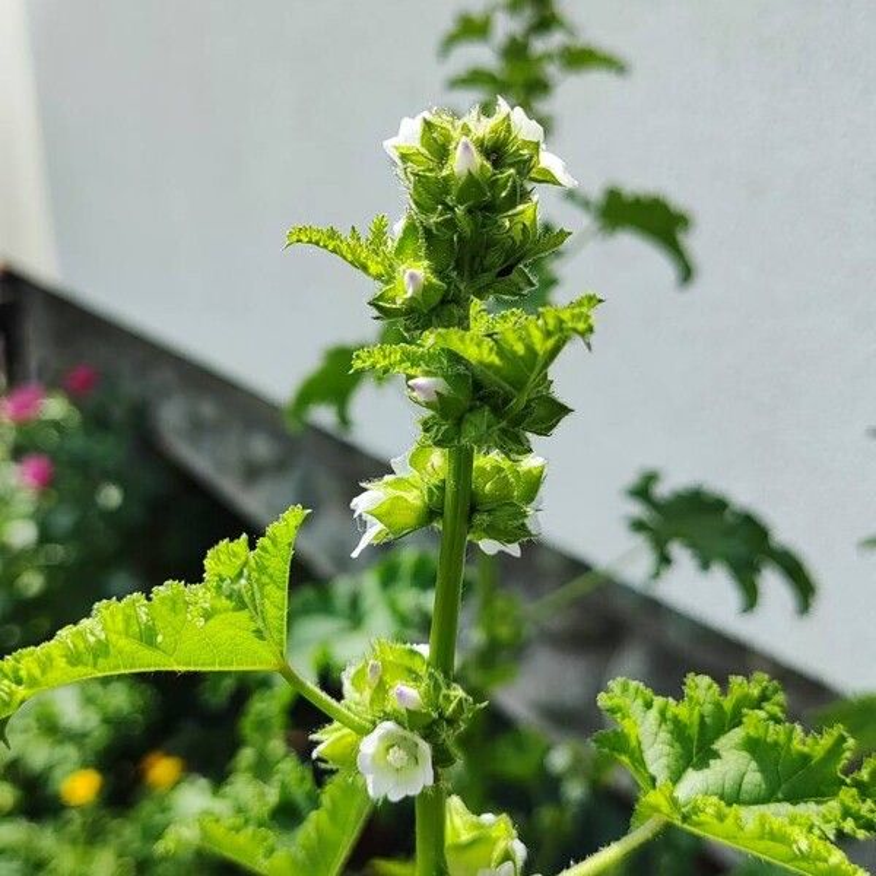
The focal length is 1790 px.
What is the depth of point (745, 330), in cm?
70.3
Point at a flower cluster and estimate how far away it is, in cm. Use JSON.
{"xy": [427, 500], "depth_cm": 35.5}
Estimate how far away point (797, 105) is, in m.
0.63
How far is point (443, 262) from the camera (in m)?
0.33
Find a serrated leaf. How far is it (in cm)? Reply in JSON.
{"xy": [739, 771], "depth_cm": 35.9}
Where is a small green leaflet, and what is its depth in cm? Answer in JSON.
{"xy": [716, 538], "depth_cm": 54.6}
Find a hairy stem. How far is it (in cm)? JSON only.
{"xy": [446, 643], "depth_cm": 35.3}
